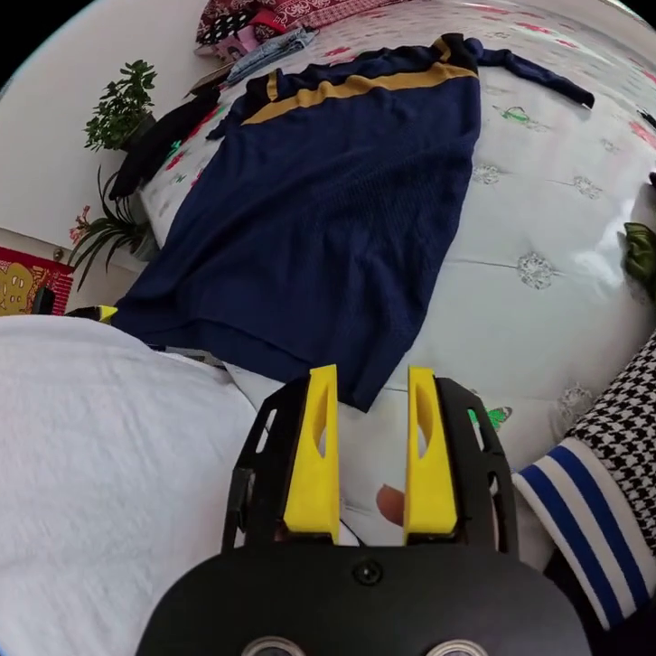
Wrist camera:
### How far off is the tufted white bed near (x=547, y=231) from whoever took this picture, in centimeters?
19.6 cm from the camera.

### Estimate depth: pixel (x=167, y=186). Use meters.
Roughly 0.659 m from the viewpoint.

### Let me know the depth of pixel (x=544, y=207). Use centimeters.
Around 20.2 cm.

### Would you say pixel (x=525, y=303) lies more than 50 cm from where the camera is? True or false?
False

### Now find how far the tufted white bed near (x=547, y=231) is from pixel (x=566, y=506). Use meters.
Straight line: 0.258 m.

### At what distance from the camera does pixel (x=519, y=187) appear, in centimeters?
Pixel (x=519, y=187) sits about 22.0 cm away.

